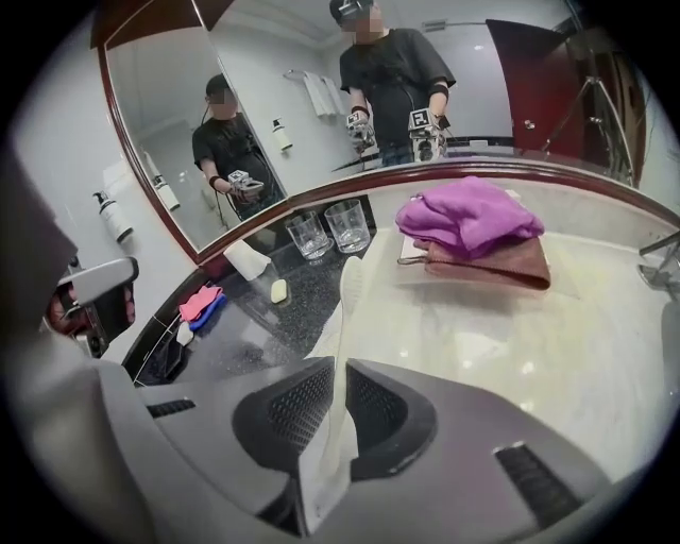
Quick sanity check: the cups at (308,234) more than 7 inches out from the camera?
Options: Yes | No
Yes
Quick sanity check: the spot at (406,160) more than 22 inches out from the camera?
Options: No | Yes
Yes
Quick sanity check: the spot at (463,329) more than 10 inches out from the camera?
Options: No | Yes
No
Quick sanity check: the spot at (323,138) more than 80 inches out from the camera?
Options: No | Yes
No
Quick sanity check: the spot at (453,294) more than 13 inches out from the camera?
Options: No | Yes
No
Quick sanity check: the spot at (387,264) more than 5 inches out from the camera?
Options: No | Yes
Yes
